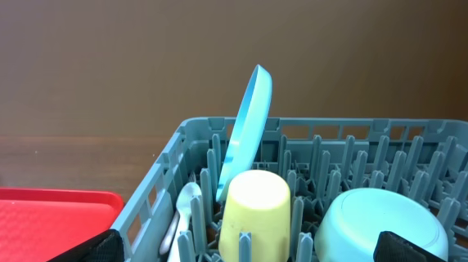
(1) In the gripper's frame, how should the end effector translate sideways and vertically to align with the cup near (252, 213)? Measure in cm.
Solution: 0.2 centimetres right and 7.5 centimetres down
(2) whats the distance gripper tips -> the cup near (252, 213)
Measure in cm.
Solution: 13.2 centimetres
